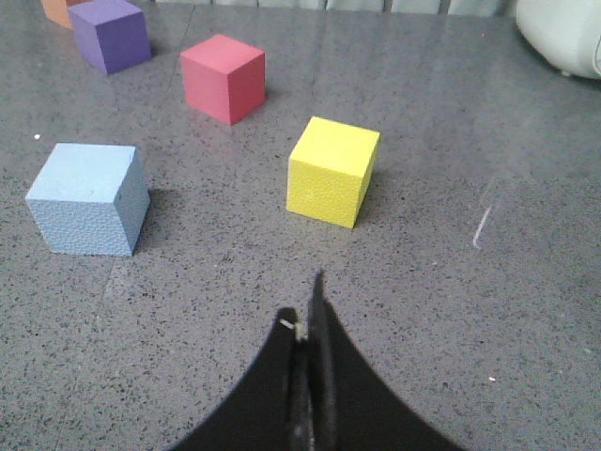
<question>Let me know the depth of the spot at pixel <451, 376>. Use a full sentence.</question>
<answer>The z-distance from the camera to the spot at pixel <451, 376> is 30.5cm.</answer>
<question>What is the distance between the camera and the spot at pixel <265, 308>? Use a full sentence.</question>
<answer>The spot at pixel <265, 308> sits 33.2cm from the camera.</answer>
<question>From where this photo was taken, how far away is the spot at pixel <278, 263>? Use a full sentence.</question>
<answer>From the viewpoint of this photo, the spot at pixel <278, 263> is 36.1cm away.</answer>
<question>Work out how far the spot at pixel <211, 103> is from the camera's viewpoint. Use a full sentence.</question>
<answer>The z-distance from the camera to the spot at pixel <211, 103> is 47.9cm.</answer>
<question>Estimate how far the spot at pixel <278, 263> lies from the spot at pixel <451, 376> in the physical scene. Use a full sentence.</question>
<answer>The spot at pixel <278, 263> lies at a distance from the spot at pixel <451, 376> of about 14.5cm.</answer>
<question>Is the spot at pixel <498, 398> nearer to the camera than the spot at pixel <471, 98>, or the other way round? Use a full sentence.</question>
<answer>Of the spot at pixel <471, 98> and the spot at pixel <498, 398>, the one in front from the camera's view is the spot at pixel <498, 398>.</answer>
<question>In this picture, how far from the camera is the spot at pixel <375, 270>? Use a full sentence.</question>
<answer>The spot at pixel <375, 270> appears at a camera distance of 36.2cm.</answer>
